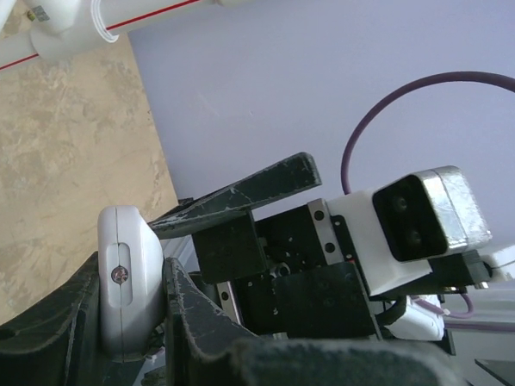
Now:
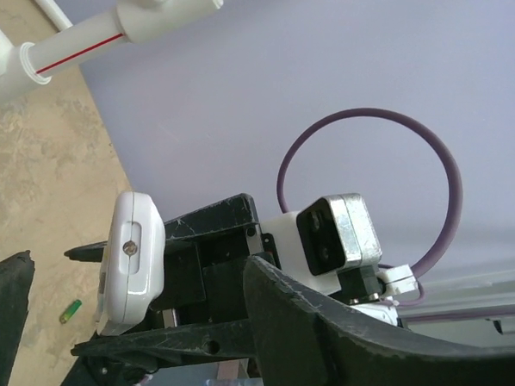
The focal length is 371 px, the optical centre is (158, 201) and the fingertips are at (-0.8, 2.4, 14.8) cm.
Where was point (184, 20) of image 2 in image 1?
out of view
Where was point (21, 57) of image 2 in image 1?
[92, 10]
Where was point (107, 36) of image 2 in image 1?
out of view
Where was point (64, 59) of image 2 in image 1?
[140, 17]
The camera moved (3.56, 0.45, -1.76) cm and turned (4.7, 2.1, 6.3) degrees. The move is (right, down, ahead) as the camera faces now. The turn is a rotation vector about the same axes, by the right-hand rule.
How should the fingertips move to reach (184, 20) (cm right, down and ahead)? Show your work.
Match in image 1: out of view, so can't triangulate
Depth by eye ≈ 23.5 cm
Right of the camera = (x − centre x) × depth / focal length = (184 − 158) × 23.5 / 371 = 1.6 cm
Down from the camera = (y − centre y) × depth / focal length = (20 − 201) × 23.5 / 371 = -11.5 cm
Offset = (right, down, depth) − fingertips = (1.6, -11.5, 23.5) − (-0.8, 2.4, 14.8) = (2.4, -13.9, 8.7) cm
Between the fingers? no
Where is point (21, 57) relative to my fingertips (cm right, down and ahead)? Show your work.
Match in image 1: (92, 10)
Lens distortion: small
With the camera's turn undone = (92, 10) rotated by (-4.7, -2.1, -6.3) degrees = (62, 54)
Disparity in x = 62 − 21 = 41 px
Pixels from centre = 62 − 158 = -96 px
Depth = (focal length × move right − pixels from centre × move ahead) / disparity = (371 × 3.56 − (-96) × (-1.76)) / 41 = (1320.76 − 168.96) / 41 = 1151.8 / 41 = 28.1 cm
Right of the camera = (x − centre x) × depth / focal length = (21 − 158) × 28.1 / 371 = -10.4 cm
Down from the camera = (y − centre y) × depth / focal length = (57 − 201) × 28.1 / 371 = -10.9 cm
Offset = (right, down, depth) − fingertips = (-10.4, -10.9, 28.1) − (-0.8, 2.4, 14.8) = (-9.6, -13.3, 13.3) cm
Between the fingers? no
